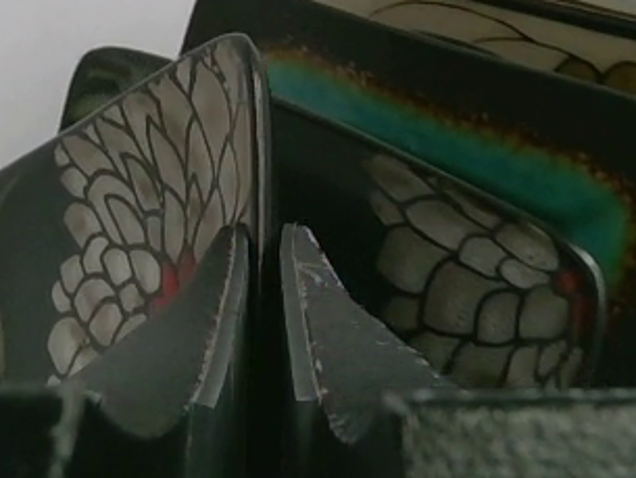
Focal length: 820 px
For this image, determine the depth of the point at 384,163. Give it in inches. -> Around 8.4 in.
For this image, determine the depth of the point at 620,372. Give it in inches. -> Around 9.3 in.
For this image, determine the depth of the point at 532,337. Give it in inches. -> Around 7.7 in.
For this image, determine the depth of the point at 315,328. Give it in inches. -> Around 3.8 in.
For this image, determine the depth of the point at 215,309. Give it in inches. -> Around 4.0 in.
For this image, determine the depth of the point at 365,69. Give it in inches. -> Around 11.1 in.
